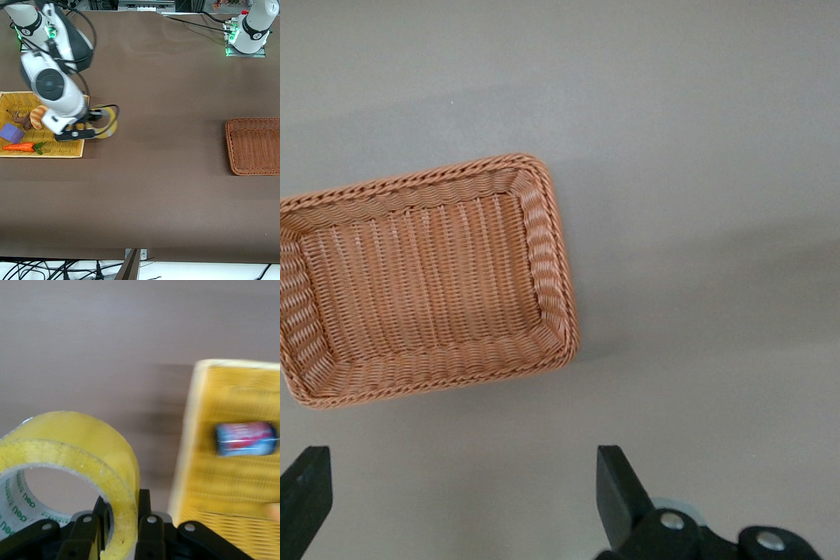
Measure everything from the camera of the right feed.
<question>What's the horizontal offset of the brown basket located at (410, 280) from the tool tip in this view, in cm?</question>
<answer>Left 9.4 centimeters</answer>
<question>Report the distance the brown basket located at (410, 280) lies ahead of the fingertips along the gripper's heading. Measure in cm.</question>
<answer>Roughly 40.3 centimeters</answer>
